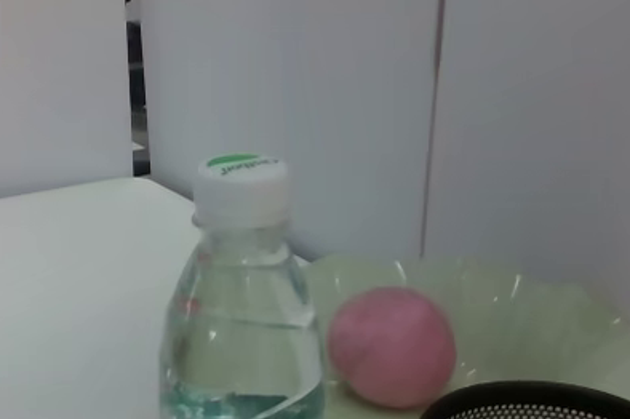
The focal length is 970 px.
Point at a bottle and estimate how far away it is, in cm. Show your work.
Pixel: (240, 352)
Edge pixels: (160, 395), (322, 395)
Span in the image = 322 − 160 = 162 px
Actual span ≈ 5.7 cm
Distance from the camera = focal length × actual span / span in the image = 970 × 5.7 / 162 = 34.1 cm
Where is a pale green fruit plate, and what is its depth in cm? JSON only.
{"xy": [520, 328], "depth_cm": 52.7}
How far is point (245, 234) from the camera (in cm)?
31.5
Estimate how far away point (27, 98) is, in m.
0.878
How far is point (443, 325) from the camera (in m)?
0.505
